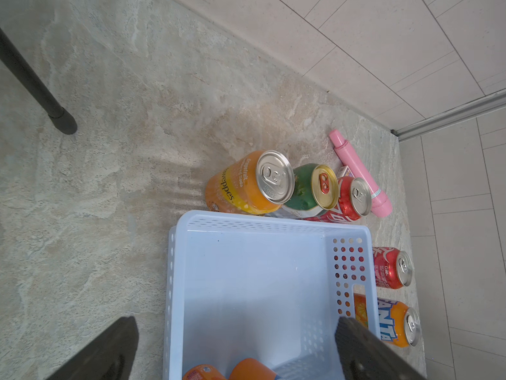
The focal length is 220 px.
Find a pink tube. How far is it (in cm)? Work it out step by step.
Position in the image: (381, 203)
Edges: (334, 129), (386, 215)
Apparent span = √((386 - 334)² + (215 - 129)²) = 100 px
Physical span ≈ 22.7 cm
Depth = focal length × physical span / apparent span = 220 × 22.7 / 100 = 49.9 cm
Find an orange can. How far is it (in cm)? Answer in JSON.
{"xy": [251, 187], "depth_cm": 21.3}
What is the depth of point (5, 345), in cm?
18.3
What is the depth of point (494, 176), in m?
0.545
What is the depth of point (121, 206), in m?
0.244
